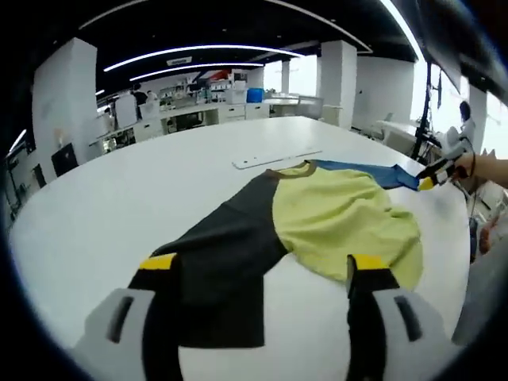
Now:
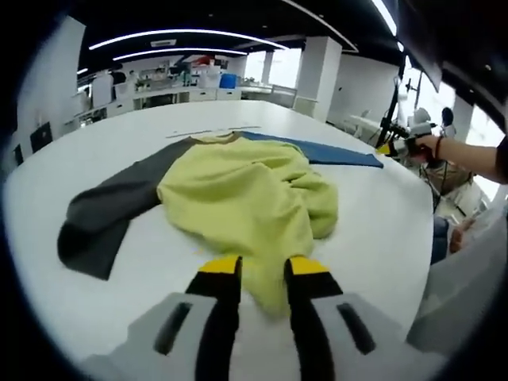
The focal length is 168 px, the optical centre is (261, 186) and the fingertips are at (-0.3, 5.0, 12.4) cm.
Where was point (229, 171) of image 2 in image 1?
[338, 209]
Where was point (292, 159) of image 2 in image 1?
[376, 191]
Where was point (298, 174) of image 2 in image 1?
[389, 207]
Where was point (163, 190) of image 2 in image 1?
[288, 239]
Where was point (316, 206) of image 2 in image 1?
[410, 233]
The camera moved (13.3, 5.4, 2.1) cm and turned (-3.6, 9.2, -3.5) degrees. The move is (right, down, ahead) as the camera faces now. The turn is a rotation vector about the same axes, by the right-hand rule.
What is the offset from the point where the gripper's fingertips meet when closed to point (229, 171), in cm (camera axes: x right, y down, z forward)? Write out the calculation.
Match in image 1: (338, 209)
Lens distortion: too large to triangulate
Depth ≈ 26.5 cm
Right of the camera = (x − centre x) × depth ÷ focal length = (229 − 261) × 26.5 ÷ 168 = -5.0 cm
Down from the camera = (y − centre y) × depth ÷ focal length = (171 − 186) × 26.5 ÷ 168 = -2.4 cm
From the fingertips = (right, down, depth) − fingertips = (-5.0, -2.4, 26.5) − (-0.3, 5.0, 12.4) = (-4.7, -7.4, 14.1) cm
Is that point where the fingertips would close? no
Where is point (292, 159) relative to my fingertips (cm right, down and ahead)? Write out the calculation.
Match in image 1: (376, 191)
Lens distortion: too large to triangulate
Depth ≈ 28.9 cm
Right of the camera ≈ 5.5 cm
Down from the camera ≈ -4.6 cm
From the fingertips = (right, down, depth) − fingertips = (5.5, -4.6, 28.9) − (-0.3, 5.0, 12.4) = (5.8, -9.6, 16.5) cm
Is that point where the fingertips would close? no
